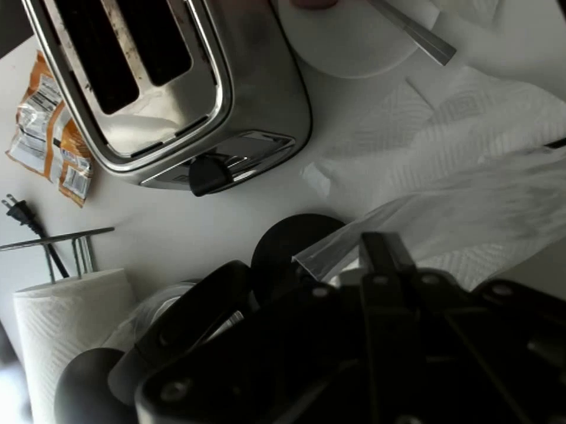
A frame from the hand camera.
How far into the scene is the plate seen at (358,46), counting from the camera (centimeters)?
46.2 centimeters
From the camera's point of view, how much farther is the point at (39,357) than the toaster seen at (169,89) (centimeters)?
15.4 centimeters
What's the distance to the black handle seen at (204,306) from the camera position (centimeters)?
39.0 centimeters
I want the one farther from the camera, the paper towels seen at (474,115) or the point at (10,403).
the point at (10,403)
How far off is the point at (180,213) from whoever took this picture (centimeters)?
54.3 centimeters
